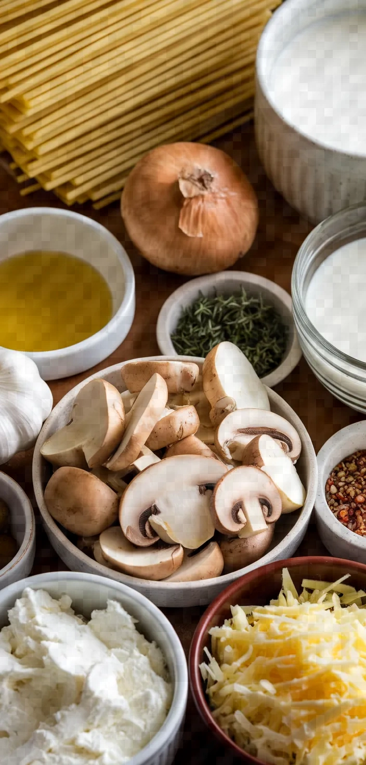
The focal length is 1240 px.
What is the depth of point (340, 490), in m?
0.706
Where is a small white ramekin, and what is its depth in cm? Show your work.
Position in the image: (231, 288)
Opposite edges: (168, 298), (294, 326)
Size in the image = √((294 − 168)² + (326 − 298)²) = 129 px
Physical size ≈ 8.1 cm
Depth = focal length × physical size / size in the image = 1240 × 8.1 / 129 = 77.9 cm
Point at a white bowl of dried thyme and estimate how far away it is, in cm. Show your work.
Position in the image: (233, 321)
Opposite edges: (162, 306), (297, 338)
Size in the image = √((297 − 162)² + (338 − 306)²) = 139 px
Physical size ≈ 8.7 cm
Depth = focal length × physical size / size in the image = 1240 × 8.7 / 139 = 77.6 cm
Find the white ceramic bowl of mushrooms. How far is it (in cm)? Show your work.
Position in the image: (175, 476)
Opposite edges: (33, 480), (315, 469)
Size in the image = √((315 − 33)² + (480 − 469)²) = 282 px
Physical size ≈ 15.1 cm
Depth = focal length × physical size / size in the image = 1240 × 15.1 / 282 = 66.4 cm
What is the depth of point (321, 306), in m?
0.735
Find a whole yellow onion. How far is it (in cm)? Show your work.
Position in the image: (189, 208)
Opposite edges: (132, 170), (247, 249)
Size in the image = √((247 − 132)² + (249 − 170)²) = 140 px
Physical size ≈ 8.7 cm
Depth = focal length × physical size / size in the image = 1240 × 8.7 / 140 = 77.1 cm
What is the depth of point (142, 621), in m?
0.618
